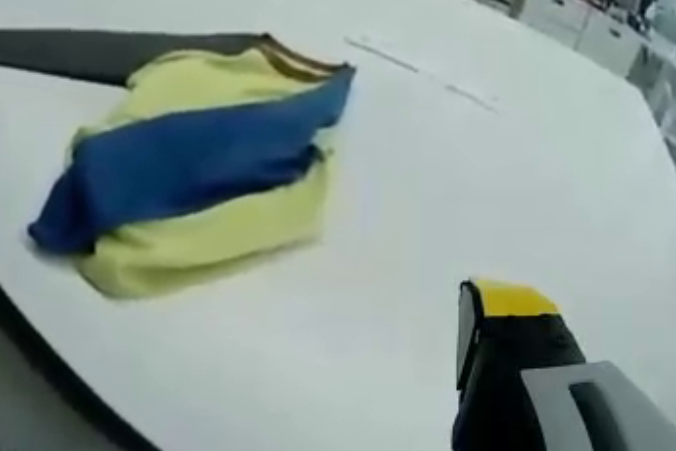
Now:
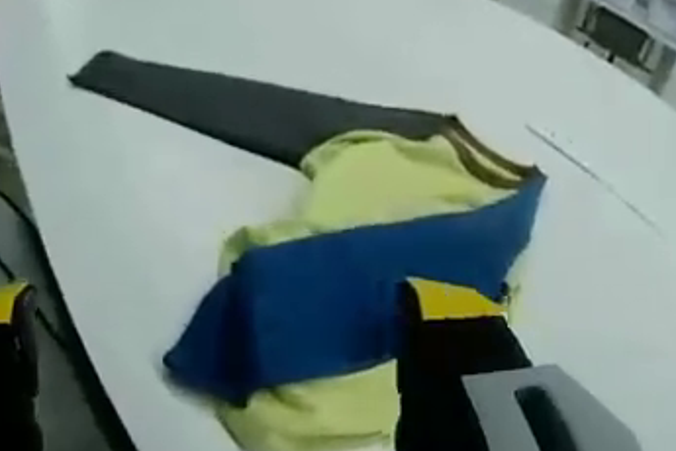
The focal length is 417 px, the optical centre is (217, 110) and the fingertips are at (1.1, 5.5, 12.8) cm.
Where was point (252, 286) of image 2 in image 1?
[86, 162]
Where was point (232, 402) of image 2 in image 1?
[83, 252]
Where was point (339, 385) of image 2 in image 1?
[171, 227]
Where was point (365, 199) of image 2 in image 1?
[177, 97]
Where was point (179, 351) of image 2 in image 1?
[39, 223]
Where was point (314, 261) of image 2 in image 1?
[135, 140]
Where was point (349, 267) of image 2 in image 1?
[166, 142]
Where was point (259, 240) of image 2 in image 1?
[91, 132]
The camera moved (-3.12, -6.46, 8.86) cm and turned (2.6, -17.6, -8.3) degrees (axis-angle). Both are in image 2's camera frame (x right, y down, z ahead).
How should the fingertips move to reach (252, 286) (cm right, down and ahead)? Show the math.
In image 1: (86, 162)
Lens distortion: too large to triangulate
Estimated depth ≈ 24.6 cm
Right of the camera ≈ 2.2 cm
Down from the camera ≈ 11.2 cm
Offset = (right, down, depth) − fingertips = (2.2, 11.2, 24.6) − (1.1, 5.5, 12.8) = (1.1, 5.7, 11.8) cm
If I closed now, would that point be between the fingertips? no
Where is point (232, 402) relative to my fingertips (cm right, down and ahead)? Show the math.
In image 1: (83, 252)
Lens distortion: too large to triangulate
Estimated depth ≈ 20.1 cm
Right of the camera ≈ 0.8 cm
Down from the camera ≈ 17.3 cm
Offset = (right, down, depth) − fingertips = (0.8, 17.3, 20.1) − (1.1, 5.5, 12.8) = (-0.3, 11.8, 7.3) cm
If I closed now, would that point be between the fingertips? no
